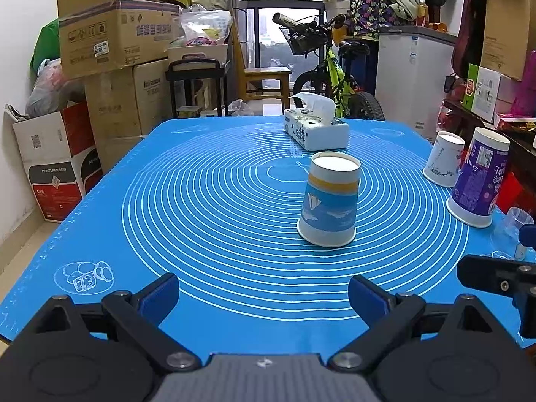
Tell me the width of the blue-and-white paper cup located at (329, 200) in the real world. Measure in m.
Maybe 0.053 m.
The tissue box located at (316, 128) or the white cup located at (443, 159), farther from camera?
It's the tissue box.
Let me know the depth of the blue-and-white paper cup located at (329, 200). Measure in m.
Approximately 0.267 m.
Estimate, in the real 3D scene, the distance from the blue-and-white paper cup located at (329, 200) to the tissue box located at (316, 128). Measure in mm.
About 253 mm, straight-line.
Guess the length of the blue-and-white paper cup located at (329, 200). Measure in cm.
9.9 cm end to end.
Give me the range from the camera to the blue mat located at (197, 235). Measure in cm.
That's 30.7 cm.
